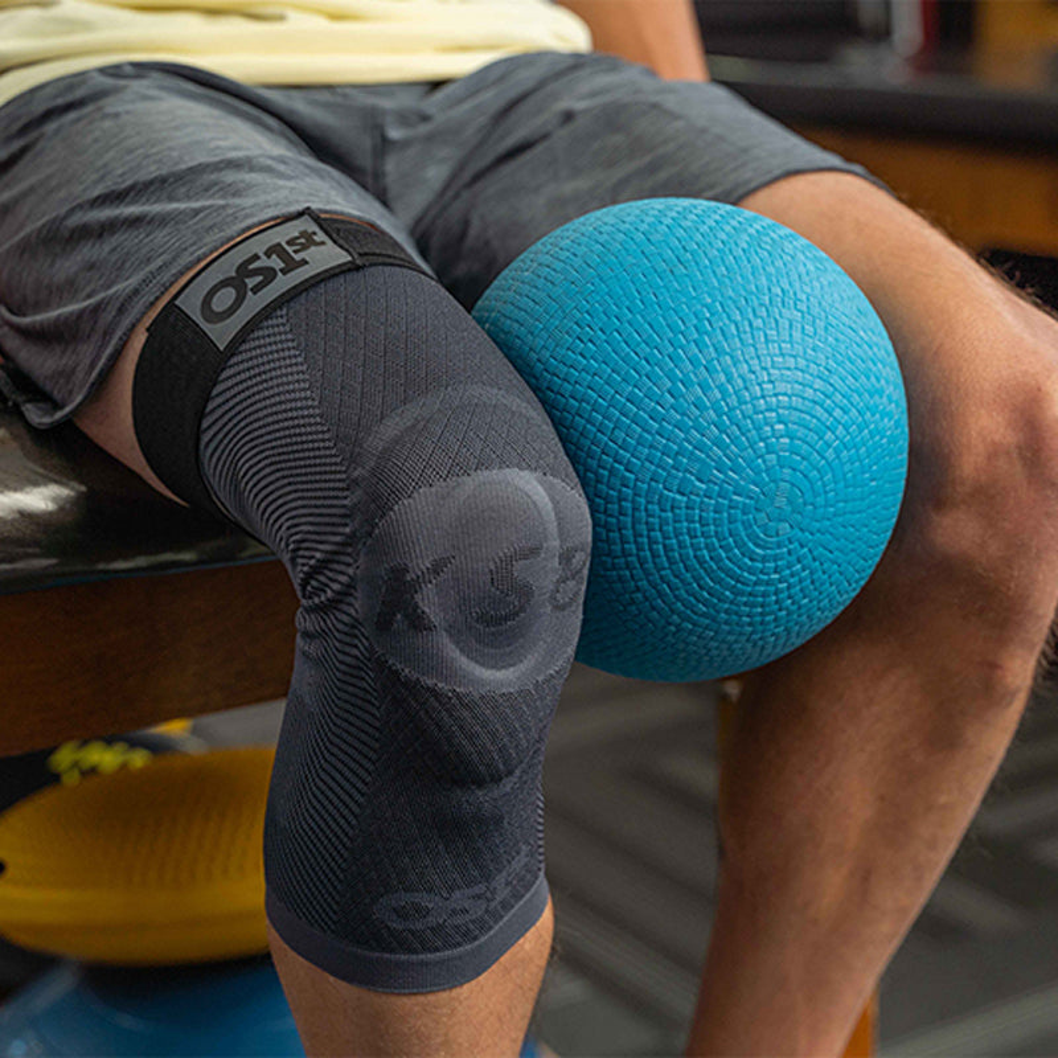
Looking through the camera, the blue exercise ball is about 90.8 centimeters away.
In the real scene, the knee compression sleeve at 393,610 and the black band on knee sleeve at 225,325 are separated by 15.9 centimeters, point to point.
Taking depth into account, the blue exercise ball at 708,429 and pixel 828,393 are 6.2 centimeters apart.
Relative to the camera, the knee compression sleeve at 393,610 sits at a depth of 82.3 centimeters.
